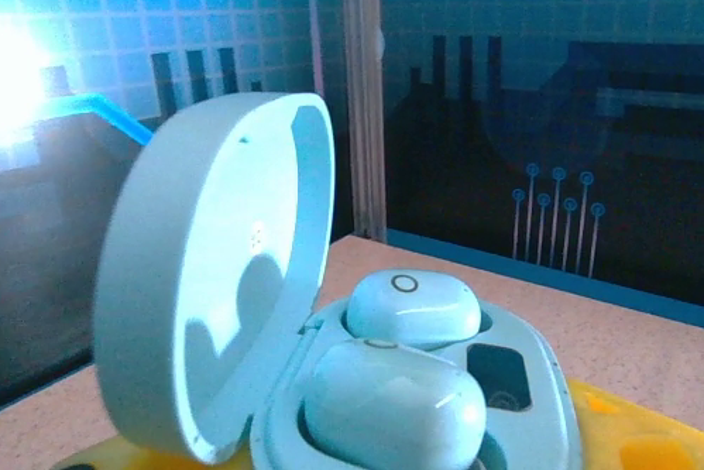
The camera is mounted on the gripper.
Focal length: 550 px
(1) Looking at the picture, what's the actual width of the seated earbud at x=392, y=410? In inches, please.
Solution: 0.6 in or so.
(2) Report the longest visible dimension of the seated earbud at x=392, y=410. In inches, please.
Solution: Roughly 0.8 in.
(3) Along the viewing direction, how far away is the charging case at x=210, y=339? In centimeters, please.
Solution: 7.1 cm or so.
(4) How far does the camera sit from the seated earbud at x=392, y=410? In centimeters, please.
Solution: 5.6 cm.
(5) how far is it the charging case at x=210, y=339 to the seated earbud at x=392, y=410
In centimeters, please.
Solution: That's roughly 2.8 cm.
